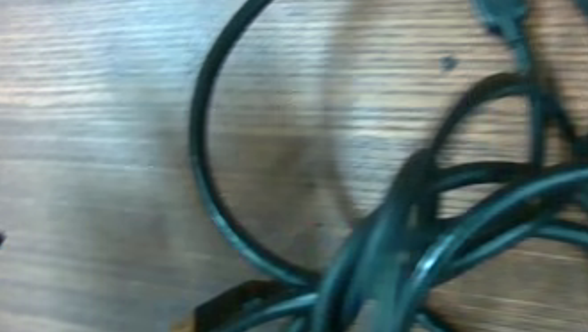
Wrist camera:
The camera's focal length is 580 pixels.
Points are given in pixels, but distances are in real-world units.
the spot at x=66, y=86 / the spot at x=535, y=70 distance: 18.6cm
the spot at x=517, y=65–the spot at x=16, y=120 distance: 20.8cm
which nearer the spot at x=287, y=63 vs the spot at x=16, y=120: the spot at x=287, y=63
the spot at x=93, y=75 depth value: 24.6cm
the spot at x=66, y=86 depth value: 25.2cm
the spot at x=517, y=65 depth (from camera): 17.2cm
